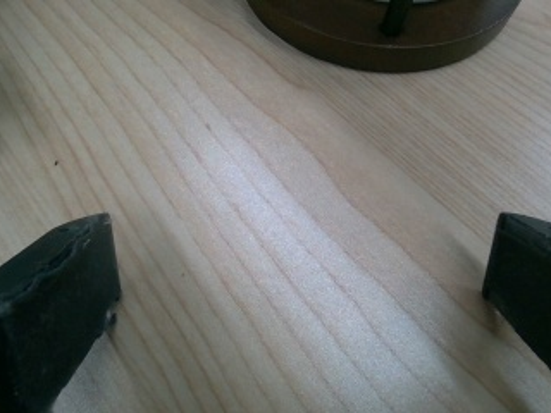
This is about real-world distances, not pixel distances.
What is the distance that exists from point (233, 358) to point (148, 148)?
0.067 m

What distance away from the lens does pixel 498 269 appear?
0.082 m

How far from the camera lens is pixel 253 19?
0.141m

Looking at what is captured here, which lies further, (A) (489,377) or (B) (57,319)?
(A) (489,377)

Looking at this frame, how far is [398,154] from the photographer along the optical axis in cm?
11.5

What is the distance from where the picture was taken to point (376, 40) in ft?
0.398

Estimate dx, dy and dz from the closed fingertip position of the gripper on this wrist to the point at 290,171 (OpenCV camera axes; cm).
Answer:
(-0.3, -1.9, -0.1)

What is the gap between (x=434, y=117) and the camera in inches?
4.77

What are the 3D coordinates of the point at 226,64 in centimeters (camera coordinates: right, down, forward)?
(-1.7, -5.0, 13.1)

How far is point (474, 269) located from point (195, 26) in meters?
0.125

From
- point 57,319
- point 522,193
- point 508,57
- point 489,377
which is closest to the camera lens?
point 57,319

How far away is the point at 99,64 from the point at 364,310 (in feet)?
0.392

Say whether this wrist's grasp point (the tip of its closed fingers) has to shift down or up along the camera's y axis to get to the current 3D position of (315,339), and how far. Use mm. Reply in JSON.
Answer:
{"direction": "down", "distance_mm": 24}

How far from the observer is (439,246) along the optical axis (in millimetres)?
101

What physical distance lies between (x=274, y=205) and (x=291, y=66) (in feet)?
0.180

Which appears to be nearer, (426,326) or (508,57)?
(426,326)

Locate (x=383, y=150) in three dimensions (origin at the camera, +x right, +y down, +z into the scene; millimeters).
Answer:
(33, -17, 115)

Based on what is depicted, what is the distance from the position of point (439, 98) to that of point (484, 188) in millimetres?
35

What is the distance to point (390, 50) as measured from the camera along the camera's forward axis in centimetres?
12.1

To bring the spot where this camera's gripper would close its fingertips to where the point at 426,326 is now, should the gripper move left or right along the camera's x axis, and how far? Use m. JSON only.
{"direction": "right", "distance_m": 0.030}

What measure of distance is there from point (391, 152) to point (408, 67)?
0.113ft

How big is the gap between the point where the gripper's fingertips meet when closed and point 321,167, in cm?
2.1

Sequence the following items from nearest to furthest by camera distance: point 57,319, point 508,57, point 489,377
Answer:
point 57,319 → point 489,377 → point 508,57

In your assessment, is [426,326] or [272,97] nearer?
[426,326]

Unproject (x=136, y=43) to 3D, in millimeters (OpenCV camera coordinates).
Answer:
(-51, -60, 135)

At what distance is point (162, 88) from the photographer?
0.412 ft

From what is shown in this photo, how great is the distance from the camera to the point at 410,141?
4.61 inches
